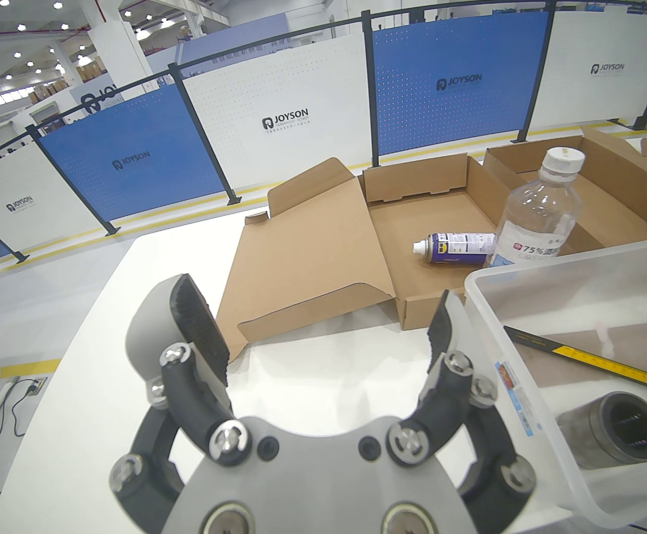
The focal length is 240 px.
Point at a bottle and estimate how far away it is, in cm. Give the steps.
Position in the image: (536, 223)
Edge pixels: (507, 199), (575, 223)
Size in pixels = √((575 - 507)² + (223 - 199)²) = 72 px
Actual size ≈ 6.5 cm
Depth = focal length × actual size / size in pixels = 240 × 6.5 / 72 = 21.7 cm
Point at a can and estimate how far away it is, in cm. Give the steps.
Position in the image: (454, 247)
Edge pixels: (453, 232), (453, 264)
Size in pixels = 264 - 232 = 32 px
Actual size ≈ 4.5 cm
Depth = focal length × actual size / size in pixels = 240 × 4.5 / 32 = 33.8 cm
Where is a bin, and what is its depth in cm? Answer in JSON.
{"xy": [495, 398], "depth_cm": 7.8}
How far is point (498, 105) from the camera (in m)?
2.032
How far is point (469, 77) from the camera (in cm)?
186.6
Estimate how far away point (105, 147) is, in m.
2.052
